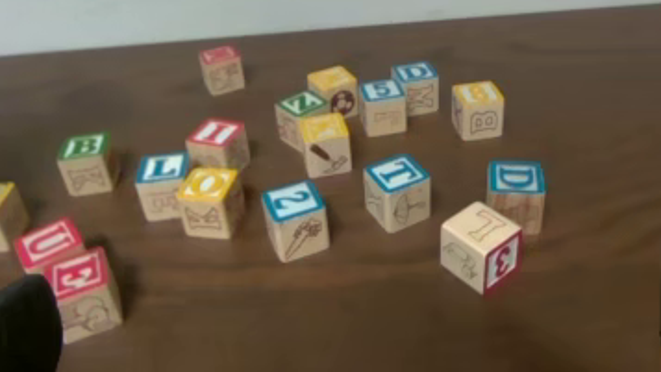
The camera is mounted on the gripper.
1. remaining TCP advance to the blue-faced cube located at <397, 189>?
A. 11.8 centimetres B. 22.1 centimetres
B. 22.1 centimetres
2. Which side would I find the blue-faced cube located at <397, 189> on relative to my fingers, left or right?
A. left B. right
B. right
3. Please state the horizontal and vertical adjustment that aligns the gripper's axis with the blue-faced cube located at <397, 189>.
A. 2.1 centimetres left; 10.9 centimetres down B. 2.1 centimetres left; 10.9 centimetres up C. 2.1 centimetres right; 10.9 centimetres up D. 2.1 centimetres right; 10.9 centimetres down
D. 2.1 centimetres right; 10.9 centimetres down
